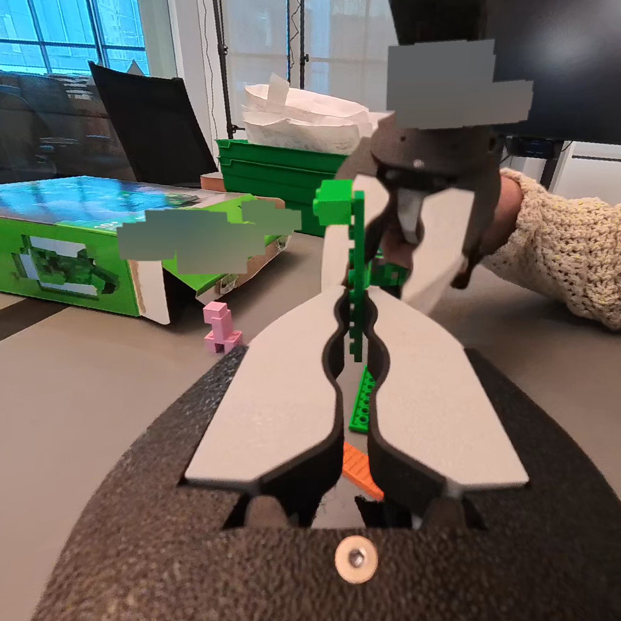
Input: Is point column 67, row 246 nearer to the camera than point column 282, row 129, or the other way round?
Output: point column 67, row 246
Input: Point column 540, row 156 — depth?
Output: Depth: 227.6 cm.
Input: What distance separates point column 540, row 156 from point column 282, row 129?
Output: Estimated: 253.9 cm.
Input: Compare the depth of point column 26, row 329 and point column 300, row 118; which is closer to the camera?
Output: Should be point column 26, row 329.
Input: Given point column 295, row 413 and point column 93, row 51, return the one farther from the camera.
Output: That's point column 93, row 51.
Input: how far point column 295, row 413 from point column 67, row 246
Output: They're about 32.1 cm apart.
